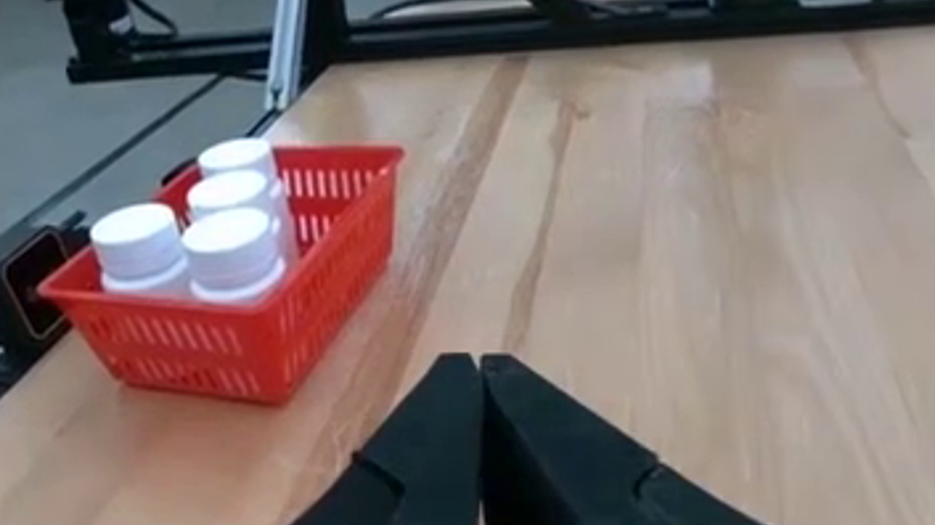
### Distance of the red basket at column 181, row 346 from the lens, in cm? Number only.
34.9

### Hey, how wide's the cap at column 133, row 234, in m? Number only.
0.034

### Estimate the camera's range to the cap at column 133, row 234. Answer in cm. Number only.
34.8

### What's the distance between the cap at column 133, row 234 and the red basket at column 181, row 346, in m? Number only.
0.049

